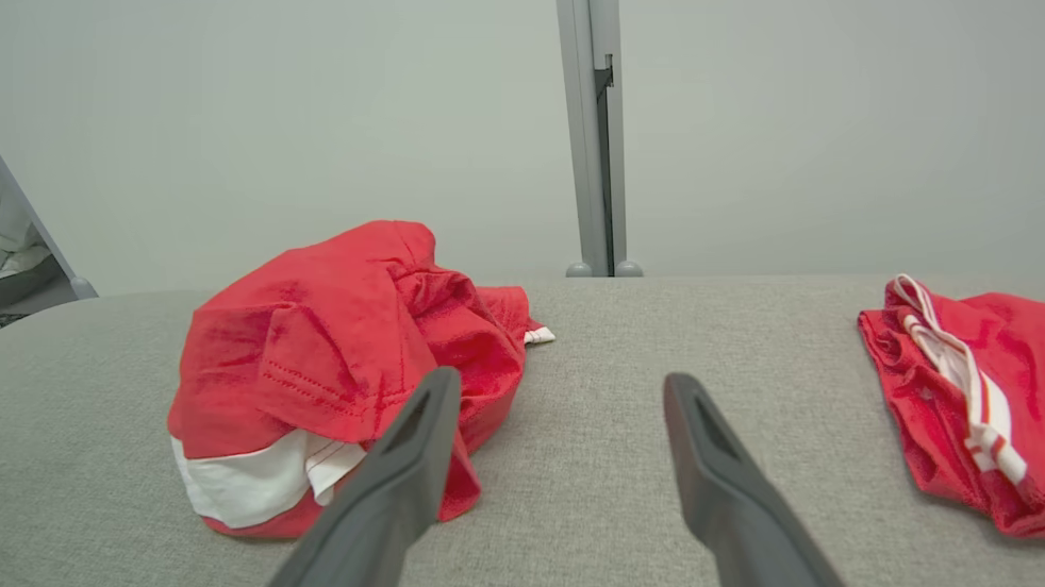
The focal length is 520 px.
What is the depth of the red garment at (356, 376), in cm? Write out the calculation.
Real size ≈ 14.8 cm
Endpoints: (175, 396), (524, 359)
Size in pixels = √((524 - 175)² + (396 - 359)²) = 351 px
Distance from the camera = focal length × real size / size in pixels = 520 × 14.8 / 351 = 21.9 cm
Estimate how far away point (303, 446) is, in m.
0.218
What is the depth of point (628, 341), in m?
0.337
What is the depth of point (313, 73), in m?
0.650
